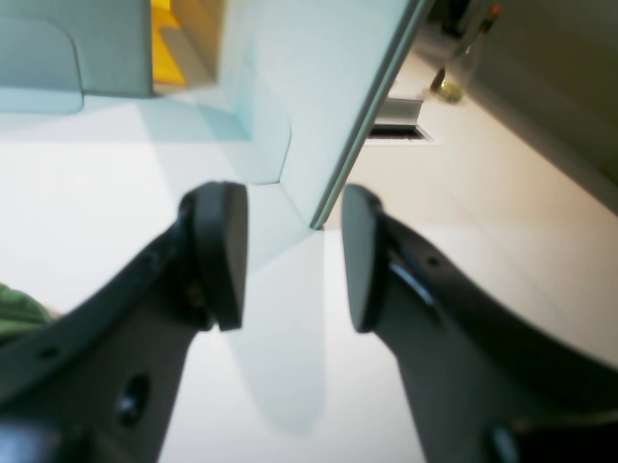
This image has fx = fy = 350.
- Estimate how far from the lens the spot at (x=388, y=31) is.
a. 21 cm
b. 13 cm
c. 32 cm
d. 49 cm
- c.
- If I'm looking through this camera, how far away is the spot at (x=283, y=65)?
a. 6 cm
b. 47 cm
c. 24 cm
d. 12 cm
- b.
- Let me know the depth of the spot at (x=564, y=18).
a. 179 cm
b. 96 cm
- b.
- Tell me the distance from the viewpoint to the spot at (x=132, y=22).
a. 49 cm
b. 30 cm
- a.
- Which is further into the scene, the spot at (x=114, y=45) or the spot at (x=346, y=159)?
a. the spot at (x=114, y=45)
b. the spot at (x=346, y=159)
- a.
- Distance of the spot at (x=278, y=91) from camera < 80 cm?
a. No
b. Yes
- b.
